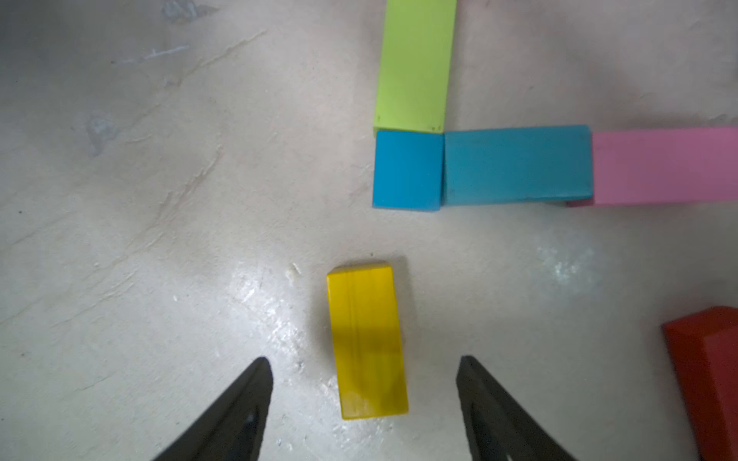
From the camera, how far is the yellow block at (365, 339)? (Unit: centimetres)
11.3 centimetres
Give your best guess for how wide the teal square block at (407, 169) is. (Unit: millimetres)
29 millimetres
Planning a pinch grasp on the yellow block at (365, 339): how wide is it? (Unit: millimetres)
30 millimetres
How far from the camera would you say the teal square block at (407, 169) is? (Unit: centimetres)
11.1 centimetres
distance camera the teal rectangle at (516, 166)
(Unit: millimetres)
110 millimetres
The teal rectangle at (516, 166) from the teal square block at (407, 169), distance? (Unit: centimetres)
4.6 centimetres
